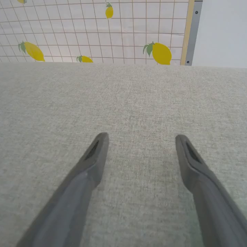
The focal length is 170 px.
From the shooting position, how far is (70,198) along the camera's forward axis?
66 mm

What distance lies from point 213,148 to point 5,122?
16.0cm

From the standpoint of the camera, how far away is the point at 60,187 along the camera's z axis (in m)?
0.070

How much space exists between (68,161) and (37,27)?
32.41 inches

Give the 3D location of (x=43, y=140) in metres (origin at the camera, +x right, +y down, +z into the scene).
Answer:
(-0.055, 0.012, 0.121)

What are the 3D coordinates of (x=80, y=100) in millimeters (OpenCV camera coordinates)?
(-41, -21, 164)

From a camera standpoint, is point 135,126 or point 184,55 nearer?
point 135,126

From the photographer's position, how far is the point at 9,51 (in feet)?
2.734

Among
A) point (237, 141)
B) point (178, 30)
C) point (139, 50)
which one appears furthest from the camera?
point (139, 50)

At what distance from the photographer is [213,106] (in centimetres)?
14.5

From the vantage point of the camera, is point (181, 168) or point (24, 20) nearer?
point (181, 168)

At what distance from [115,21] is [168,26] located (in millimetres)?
203

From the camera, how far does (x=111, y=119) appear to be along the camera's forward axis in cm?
13.8

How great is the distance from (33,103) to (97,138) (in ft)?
0.334

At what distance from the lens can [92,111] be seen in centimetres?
14.9

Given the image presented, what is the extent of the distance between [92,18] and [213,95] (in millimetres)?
658

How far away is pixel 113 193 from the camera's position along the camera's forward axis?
0.290 feet

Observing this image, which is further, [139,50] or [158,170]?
[139,50]

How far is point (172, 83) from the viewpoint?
0.187m

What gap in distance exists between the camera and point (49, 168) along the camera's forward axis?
4.00 inches

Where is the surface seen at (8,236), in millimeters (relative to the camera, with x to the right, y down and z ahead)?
(-51, 50, 77)

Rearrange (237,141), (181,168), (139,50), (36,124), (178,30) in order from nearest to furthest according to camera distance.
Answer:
(181,168) < (237,141) < (36,124) < (178,30) < (139,50)
